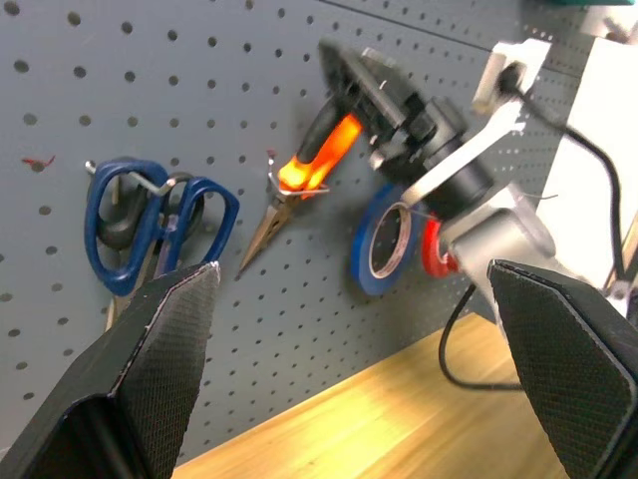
depth at the spot at (306, 119) = 29.6 cm.
front-most of the spot at (472, 168), the blue tape roll near (385, 241) = The spot at (472, 168).
the spot at (326, 330) distance from viewpoint = 41.7 cm.
camera distance difference the spot at (20, 58) vs the spot at (555, 426) = 10.8 cm.
the spot at (326, 330) ↔ the blue tape roll near (385, 241) distance = 11.3 cm.
distance from the spot at (306, 119) to the spot at (294, 430) = 31.2 cm.
the spot at (474, 215) depth = 24.1 cm.
